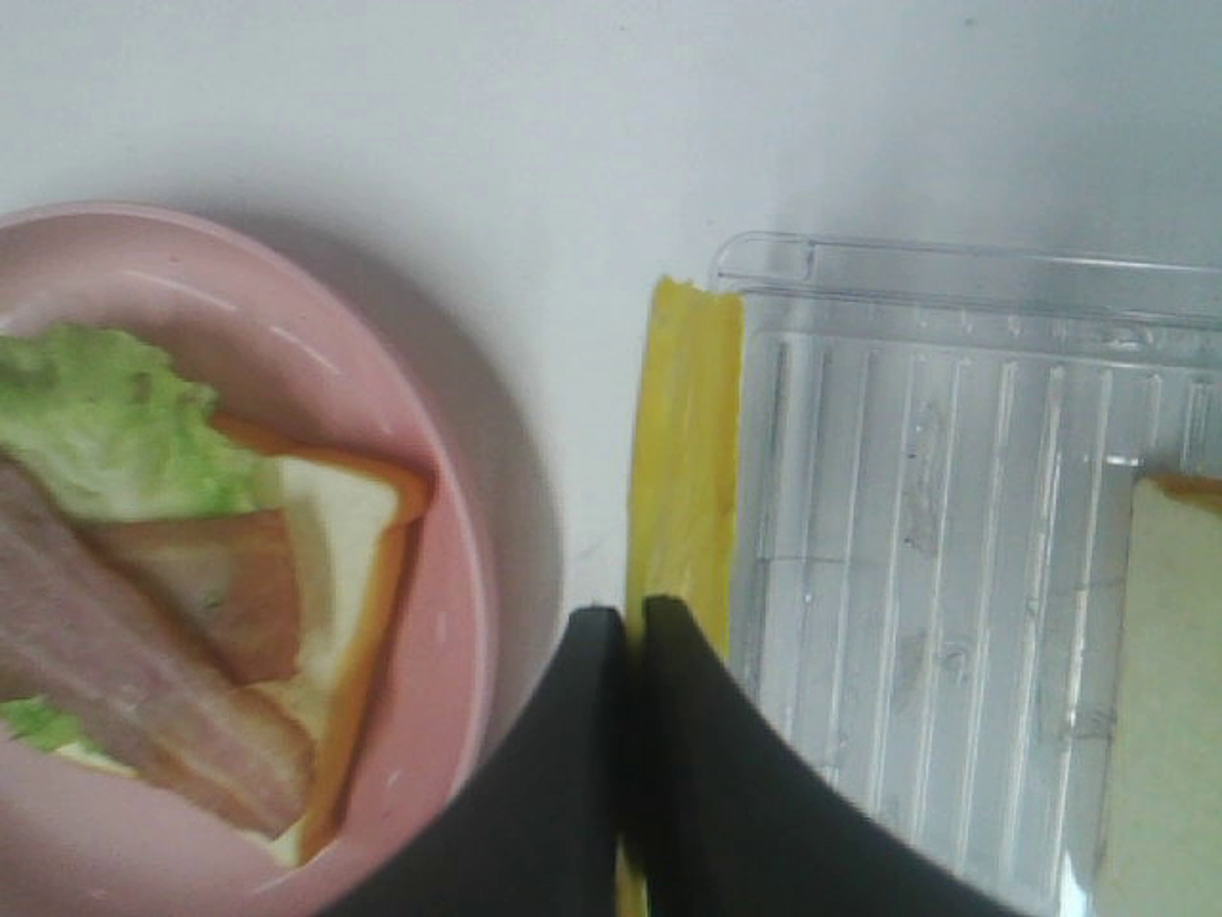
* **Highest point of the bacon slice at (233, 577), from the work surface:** 4 centimeters
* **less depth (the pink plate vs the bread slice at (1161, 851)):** the bread slice
